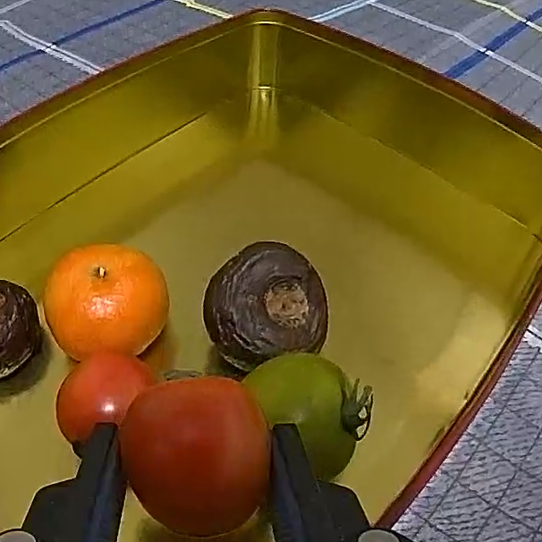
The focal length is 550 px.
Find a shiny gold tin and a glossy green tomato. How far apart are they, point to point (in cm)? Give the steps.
Shiny gold tin: at (465, 139), depth ≈ 20.8 cm
Glossy green tomato: at (309, 408), depth ≈ 13.4 cm
Gap in the image plane ≈ 13.0 cm
Depth gap = 20.8 - 13.4 = 7.4 cm
Straight-line distance = sqrt(gap in the image plane^2 + depth gap^2) = sqrt(13.0^2 + 7.4^2) = 15.0 cm
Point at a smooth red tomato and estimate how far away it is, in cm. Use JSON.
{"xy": [197, 466], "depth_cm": 9.9}
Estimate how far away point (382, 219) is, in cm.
21.6
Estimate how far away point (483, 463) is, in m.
0.15
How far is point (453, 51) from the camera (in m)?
0.31
